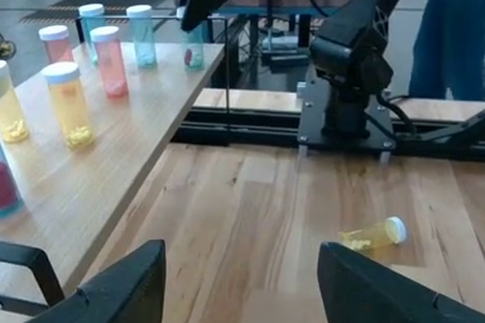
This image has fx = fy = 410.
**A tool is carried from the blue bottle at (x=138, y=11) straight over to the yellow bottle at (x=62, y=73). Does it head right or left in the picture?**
left

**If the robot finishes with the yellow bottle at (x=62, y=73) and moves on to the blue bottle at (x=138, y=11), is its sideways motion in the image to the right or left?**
right

